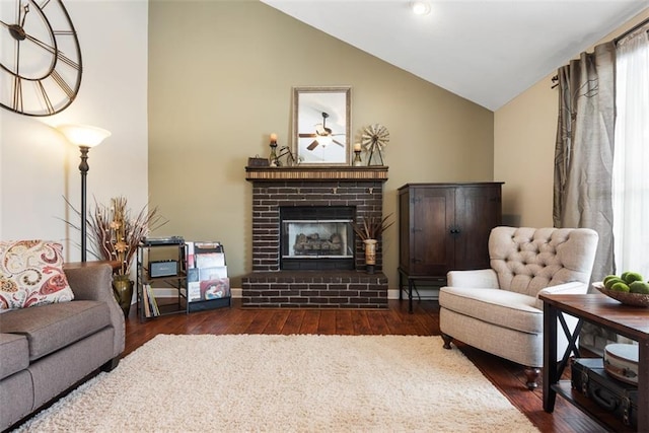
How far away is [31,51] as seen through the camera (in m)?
2.28

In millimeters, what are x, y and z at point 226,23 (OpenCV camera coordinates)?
(-1224, -2410, 3619)

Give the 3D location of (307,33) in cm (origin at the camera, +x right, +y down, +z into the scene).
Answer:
(-21, -226, 359)

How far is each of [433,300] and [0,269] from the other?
3741 millimetres

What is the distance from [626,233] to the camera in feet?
6.32

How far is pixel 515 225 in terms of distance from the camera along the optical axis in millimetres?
3201

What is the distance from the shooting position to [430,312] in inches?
121

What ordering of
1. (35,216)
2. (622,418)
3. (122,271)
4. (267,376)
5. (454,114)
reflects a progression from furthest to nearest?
(454,114)
(122,271)
(35,216)
(267,376)
(622,418)

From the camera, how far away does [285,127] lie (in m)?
3.62

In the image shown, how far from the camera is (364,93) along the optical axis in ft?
11.8

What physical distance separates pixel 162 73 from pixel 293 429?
407cm

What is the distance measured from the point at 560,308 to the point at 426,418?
854 mm

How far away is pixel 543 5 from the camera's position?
2.11m

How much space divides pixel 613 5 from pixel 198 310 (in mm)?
4209

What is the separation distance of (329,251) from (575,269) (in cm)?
241

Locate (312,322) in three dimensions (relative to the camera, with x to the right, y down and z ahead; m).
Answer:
(-0.11, 1.00, 2.73)

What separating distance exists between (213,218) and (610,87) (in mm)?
3861

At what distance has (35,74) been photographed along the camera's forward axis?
2311 mm

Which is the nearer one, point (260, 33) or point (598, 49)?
point (598, 49)

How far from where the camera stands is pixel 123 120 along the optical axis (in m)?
3.26

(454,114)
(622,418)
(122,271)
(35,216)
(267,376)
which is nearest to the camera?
(622,418)

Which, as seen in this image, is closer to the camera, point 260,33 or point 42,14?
point 42,14

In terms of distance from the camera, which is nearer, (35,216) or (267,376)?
(267,376)
